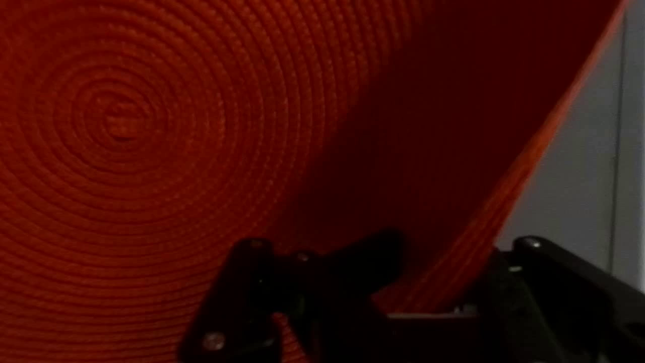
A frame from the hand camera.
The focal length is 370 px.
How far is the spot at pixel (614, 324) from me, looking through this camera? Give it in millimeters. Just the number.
91

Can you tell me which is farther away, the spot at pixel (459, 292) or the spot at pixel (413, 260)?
spot at pixel (413, 260)

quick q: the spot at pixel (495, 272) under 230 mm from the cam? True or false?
true

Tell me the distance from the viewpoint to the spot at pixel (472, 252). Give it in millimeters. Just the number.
111

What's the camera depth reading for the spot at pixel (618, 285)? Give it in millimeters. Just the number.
103

